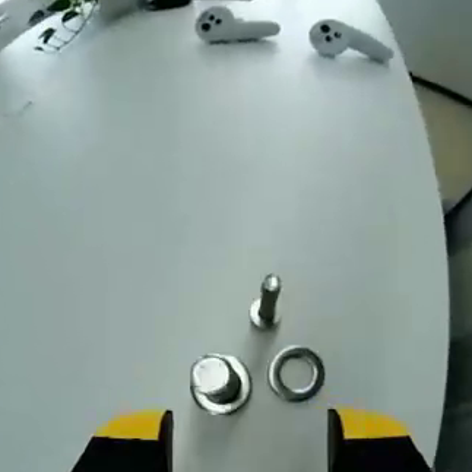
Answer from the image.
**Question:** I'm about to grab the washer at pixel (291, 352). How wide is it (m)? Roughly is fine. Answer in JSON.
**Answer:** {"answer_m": 0.04}

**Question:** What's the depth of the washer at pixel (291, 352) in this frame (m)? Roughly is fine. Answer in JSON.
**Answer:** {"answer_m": 0.20}

